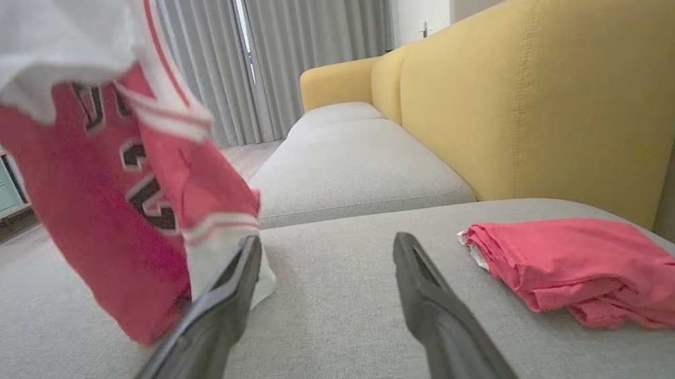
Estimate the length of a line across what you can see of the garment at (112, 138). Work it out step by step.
Real size ~ 12.9 cm
Opposite edges: (23, 178), (197, 101)
Size in the image = sqrt((197 - 23)**2 + (178 - 101)**2) = 190 px
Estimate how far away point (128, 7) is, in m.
0.20
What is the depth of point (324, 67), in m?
2.77
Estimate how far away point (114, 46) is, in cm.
19.7
